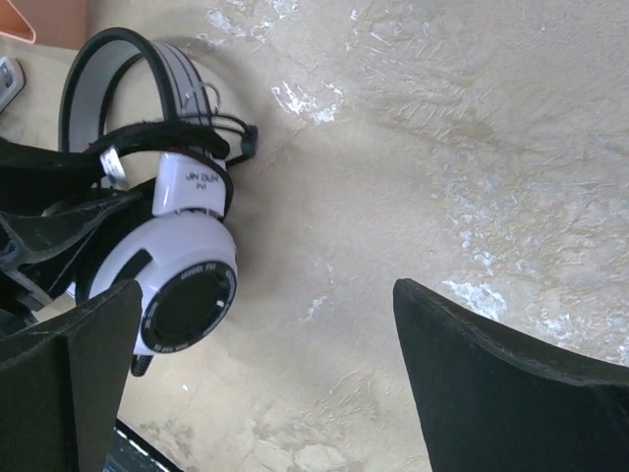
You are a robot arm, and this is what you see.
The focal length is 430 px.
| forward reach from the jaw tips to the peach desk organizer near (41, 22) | 23.2 cm |
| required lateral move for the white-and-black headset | left |
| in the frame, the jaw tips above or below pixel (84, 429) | above |
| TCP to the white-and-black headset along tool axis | 5.8 cm |
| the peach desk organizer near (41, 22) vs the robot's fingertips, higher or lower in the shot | higher |
